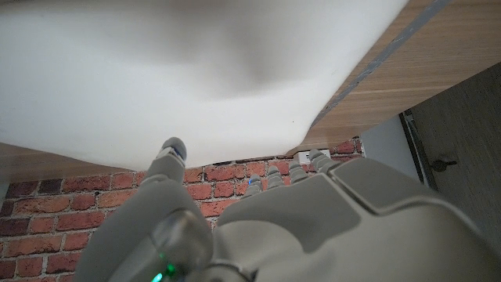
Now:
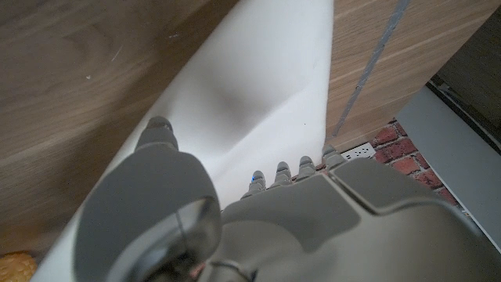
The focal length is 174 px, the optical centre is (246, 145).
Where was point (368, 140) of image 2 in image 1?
[329, 147]
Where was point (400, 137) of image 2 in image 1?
[355, 152]
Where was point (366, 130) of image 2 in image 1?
[331, 139]
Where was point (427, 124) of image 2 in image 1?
[384, 146]
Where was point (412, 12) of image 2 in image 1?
[390, 65]
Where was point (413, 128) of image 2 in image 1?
[372, 146]
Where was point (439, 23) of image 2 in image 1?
[410, 80]
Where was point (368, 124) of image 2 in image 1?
[331, 136]
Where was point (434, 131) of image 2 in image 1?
[386, 154]
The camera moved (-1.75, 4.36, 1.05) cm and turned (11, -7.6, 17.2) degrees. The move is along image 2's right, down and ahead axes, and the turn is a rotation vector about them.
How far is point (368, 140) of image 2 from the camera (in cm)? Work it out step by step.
In image 1: (329, 147)
Lens distortion: small
With the camera's turn undone = (329, 147) rotated by (-11, 7.6, -17.2) degrees = (362, 151)
Parallax in y = 151 - 140 = 11 px
Pixels from centre = 151 - 145 = 6 px
Depth = (focal length * move down - pixels from centre * move ahead) / parallax = (174 * 4.36 - 6 * 1.05) / 11 = (758.64 - 6.3) / 11 = 752.34 / 11 = 68.4 cm
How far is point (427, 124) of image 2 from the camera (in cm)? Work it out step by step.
In image 1: (384, 146)
Lens distortion: small
With the camera's turn undone = (384, 146) rotated by (-11, 7.6, -17.2) degrees = (424, 131)
Parallax in y = 131 - 124 = 7 px, too small to triangulate
Depth: about 135.3 cm
